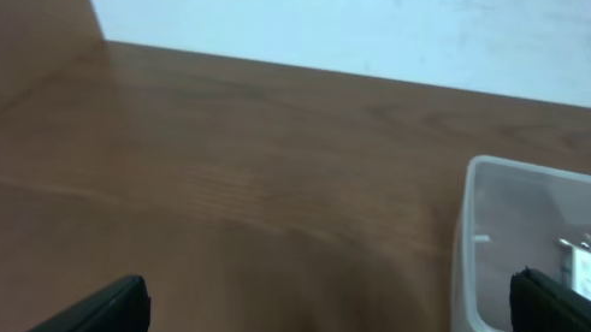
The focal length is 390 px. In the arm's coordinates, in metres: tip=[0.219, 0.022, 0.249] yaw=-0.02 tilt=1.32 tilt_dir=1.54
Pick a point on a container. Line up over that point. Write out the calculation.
Container: at (535, 205)
Going straight down, the gripper lands: below the picture
Error right in the picture ~ 0.216 m
Error up in the picture ~ 0.223 m
Picture right, in the arm's axes = (cos(yaw), sin(yaw)) = (cos(-0.02), sin(-0.02)) = (1.000, -0.020)
Picture up, in the arm's axes = (-sin(yaw), cos(yaw)) = (0.020, 1.000)
Move = error right * picture right + error up * picture up = 0.216 * (1.000, -0.020) + 0.223 * (0.020, 1.000) = (0.220, 0.219) m
Target = tip + move = (0.219, 0.022) + (0.220, 0.219) = (0.439, 0.241) m
Distance to move = sqrt(0.220**2 + 0.219**2) = 0.310 m
Lined up before moving (within 0.02 m)? 0.310 >= 0.02, so no
